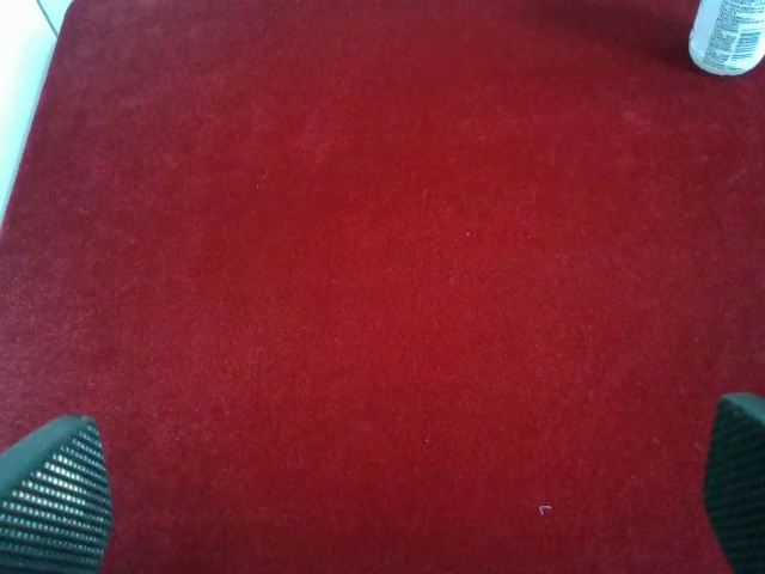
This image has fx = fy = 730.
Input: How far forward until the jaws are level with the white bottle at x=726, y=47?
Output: 38.9 centimeters.
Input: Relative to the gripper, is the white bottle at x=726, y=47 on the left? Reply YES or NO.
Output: NO.
